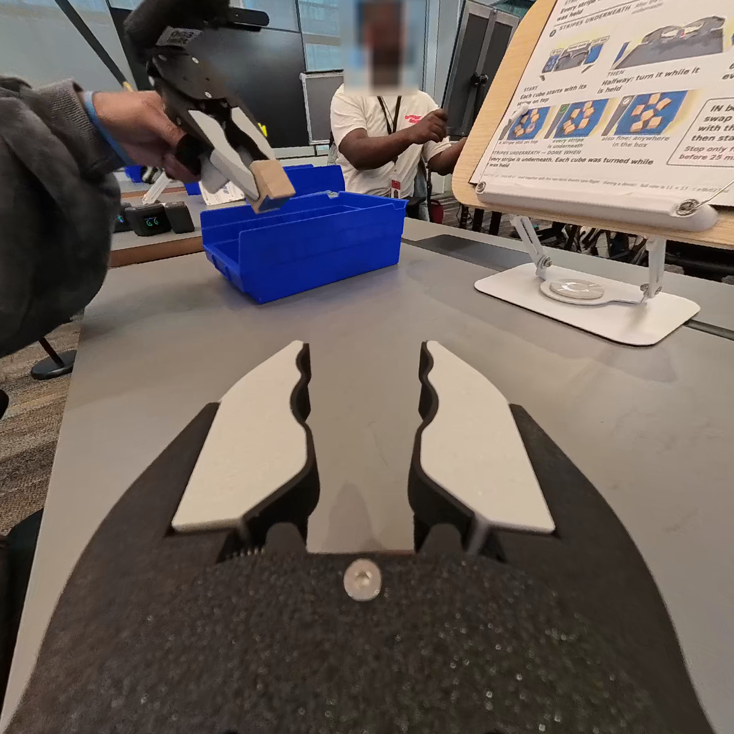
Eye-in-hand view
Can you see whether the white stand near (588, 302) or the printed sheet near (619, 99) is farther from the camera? The white stand
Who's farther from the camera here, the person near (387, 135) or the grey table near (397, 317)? The person
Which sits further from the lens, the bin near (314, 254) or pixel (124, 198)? Pixel (124, 198)
